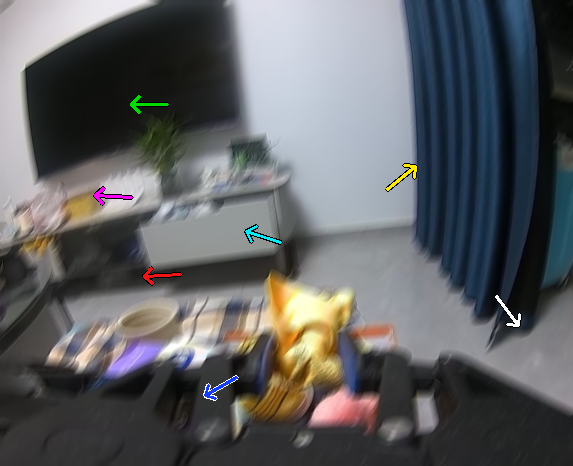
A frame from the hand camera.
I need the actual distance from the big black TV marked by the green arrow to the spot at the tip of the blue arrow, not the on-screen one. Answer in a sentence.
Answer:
A straight line from the big black TV marked by the green arrow to the spot at the tip of the blue arrow would be 5.9 ft long.
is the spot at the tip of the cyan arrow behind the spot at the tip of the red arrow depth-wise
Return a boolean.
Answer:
false
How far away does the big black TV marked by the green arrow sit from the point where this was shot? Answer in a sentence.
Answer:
The big black TV marked by the green arrow is at a depth of 4.9 ft.
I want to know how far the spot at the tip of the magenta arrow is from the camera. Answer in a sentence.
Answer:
The estimated depth of the spot at the tip of the magenta arrow from the camera is 5.4 ft.
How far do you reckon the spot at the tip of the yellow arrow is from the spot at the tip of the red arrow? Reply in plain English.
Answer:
Straight-line distance, the spot at the tip of the yellow arrow to the spot at the tip of the red arrow: 5.4 ft.
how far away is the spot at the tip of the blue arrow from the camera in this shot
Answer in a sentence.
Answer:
In this image, the depth of the spot at the tip of the blue arrow is roughly 0.2 ft.
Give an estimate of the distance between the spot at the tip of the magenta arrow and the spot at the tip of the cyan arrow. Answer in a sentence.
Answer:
A straight line from the spot at the tip of the magenta arrow to the spot at the tip of the cyan arrow would be 3.5 ft long.
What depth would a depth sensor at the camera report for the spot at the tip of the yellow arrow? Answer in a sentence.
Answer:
Measured from the camera, the spot at the tip of the yellow arrow is 5.0 ft away.
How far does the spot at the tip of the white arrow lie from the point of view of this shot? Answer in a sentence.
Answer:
The z-distance from the camera to the spot at the tip of the white arrow is 2.7 ft.
